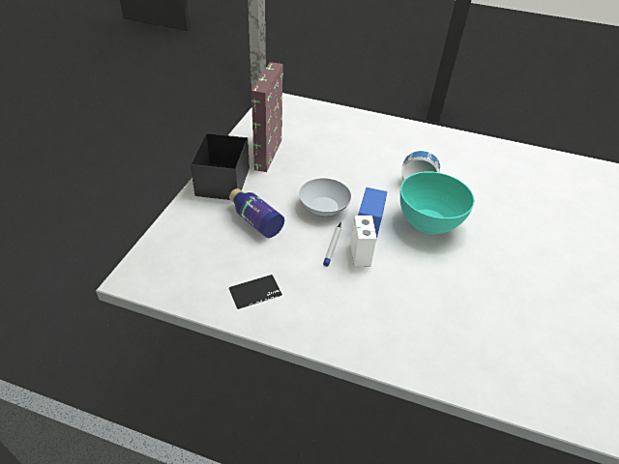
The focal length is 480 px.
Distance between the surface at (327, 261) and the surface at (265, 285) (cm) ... 13cm
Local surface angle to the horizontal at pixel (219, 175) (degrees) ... 90 degrees
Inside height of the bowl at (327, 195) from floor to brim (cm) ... 3cm
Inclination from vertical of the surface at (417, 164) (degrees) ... 2 degrees
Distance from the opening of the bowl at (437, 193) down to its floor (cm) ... 8cm
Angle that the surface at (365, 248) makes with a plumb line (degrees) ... 0 degrees
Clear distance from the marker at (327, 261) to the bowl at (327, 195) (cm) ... 2cm
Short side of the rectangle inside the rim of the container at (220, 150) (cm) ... 9cm
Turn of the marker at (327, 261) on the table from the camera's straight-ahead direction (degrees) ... 13 degrees
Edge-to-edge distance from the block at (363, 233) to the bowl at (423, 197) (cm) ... 8cm
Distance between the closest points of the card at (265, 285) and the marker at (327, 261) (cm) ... 10cm
